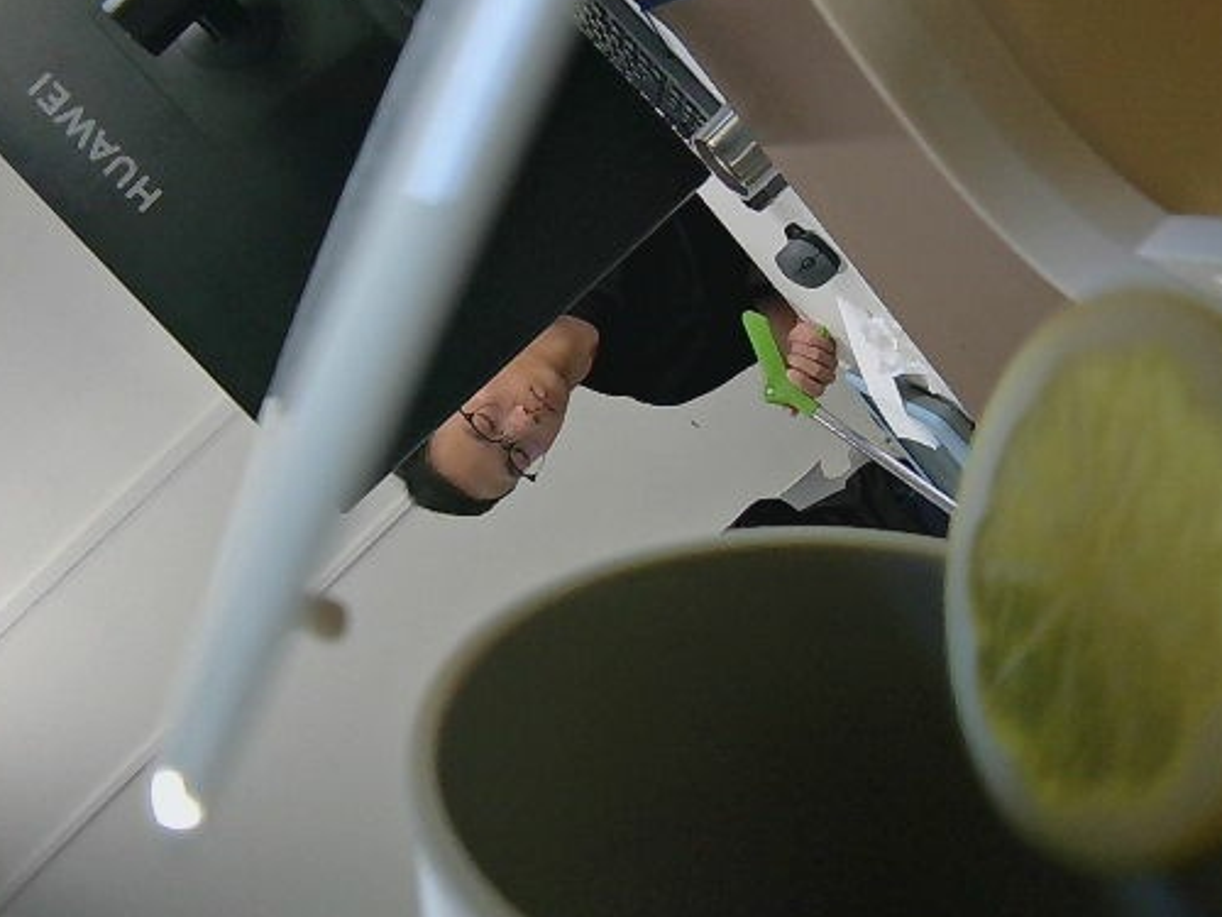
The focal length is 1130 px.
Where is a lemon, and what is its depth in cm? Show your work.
Pixel: (1142, 575)
Opposite edges: (1145, 292), (1145, 866)
Span in the image = 866 - 292 = 574 px
True span ≈ 7.1 cm
Distance = focal length * true span / span in the image = 1130 * 7.1 / 574 = 14.0 cm
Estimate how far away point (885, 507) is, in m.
1.967
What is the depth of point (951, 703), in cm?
15.1
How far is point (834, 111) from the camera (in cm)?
57.9
